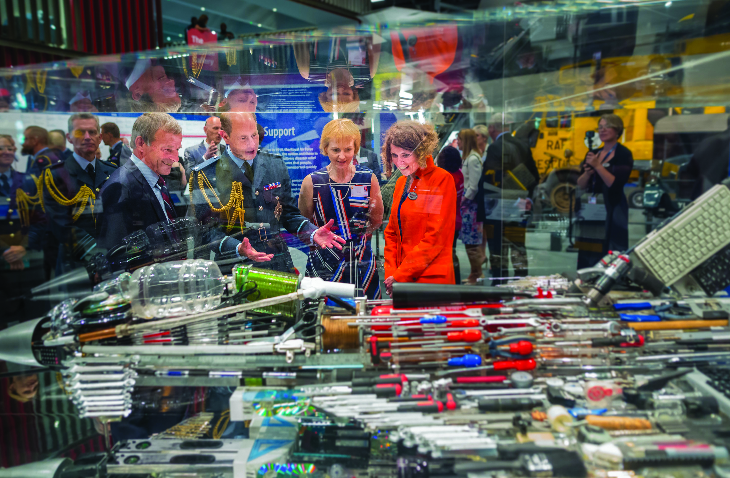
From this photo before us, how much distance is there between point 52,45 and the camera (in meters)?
3.40

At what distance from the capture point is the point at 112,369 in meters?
1.27

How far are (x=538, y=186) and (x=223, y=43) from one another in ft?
6.28

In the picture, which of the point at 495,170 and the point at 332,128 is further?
the point at 495,170

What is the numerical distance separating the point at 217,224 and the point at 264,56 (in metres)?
0.84

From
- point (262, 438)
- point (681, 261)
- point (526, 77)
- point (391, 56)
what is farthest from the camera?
point (526, 77)

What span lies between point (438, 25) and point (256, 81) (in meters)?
0.96

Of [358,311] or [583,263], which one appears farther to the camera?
[583,263]

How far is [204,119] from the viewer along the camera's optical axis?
204 centimetres

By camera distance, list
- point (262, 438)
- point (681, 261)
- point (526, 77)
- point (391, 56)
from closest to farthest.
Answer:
point (262, 438)
point (681, 261)
point (391, 56)
point (526, 77)

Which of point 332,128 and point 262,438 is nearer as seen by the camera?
point 262,438

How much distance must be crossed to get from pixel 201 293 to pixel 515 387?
1.08 meters

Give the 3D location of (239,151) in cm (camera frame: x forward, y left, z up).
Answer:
(207, 61, 43)

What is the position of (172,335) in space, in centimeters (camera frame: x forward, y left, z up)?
(136, 62, -31)

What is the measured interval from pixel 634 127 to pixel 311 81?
5.82 feet

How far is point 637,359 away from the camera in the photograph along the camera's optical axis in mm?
1290

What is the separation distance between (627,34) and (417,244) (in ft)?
5.09

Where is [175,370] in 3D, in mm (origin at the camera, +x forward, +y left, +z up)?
(1274, 570, -396)

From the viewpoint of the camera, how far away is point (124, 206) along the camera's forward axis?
2045 millimetres

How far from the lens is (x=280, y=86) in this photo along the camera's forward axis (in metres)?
2.01

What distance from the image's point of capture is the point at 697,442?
1.03 meters

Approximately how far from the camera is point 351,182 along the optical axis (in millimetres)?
2148

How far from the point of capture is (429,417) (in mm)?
1140
